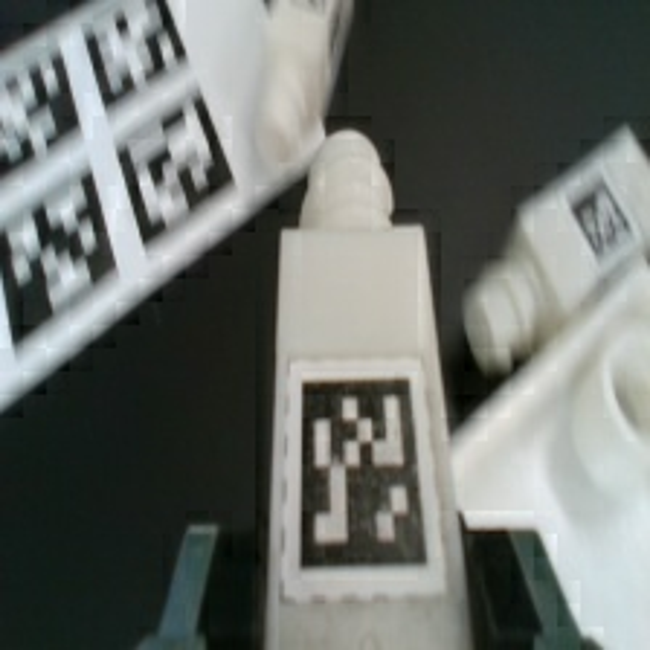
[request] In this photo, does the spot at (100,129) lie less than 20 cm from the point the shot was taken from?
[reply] no
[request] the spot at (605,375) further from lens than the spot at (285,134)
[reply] no
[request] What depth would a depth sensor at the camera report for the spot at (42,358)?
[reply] about 20.4 cm
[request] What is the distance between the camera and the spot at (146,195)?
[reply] about 22.8 cm
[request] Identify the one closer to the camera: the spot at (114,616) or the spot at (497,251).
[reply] the spot at (114,616)
